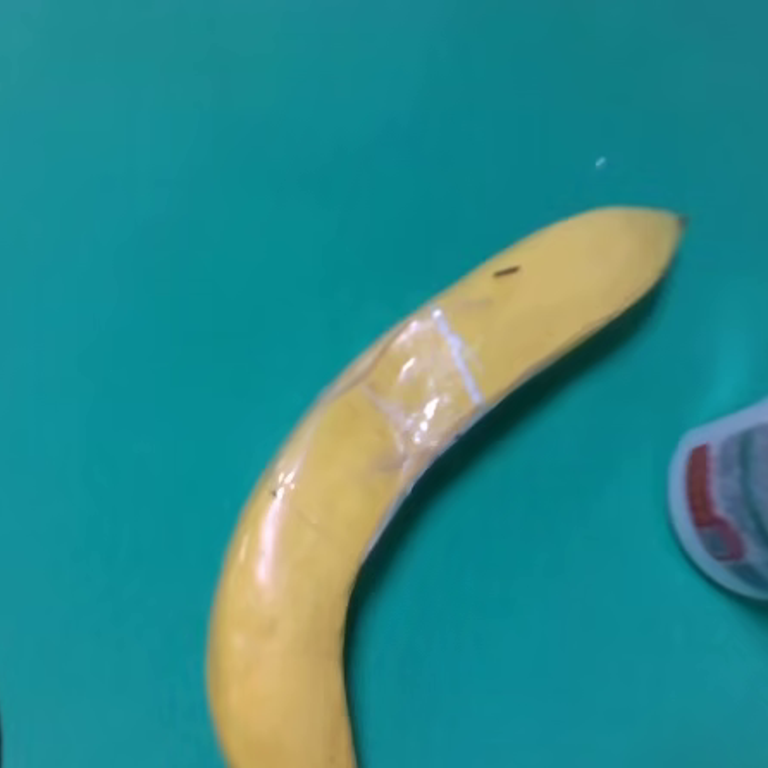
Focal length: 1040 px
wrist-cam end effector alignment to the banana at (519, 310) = right 3 cm, up 0 cm
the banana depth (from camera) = 26 cm
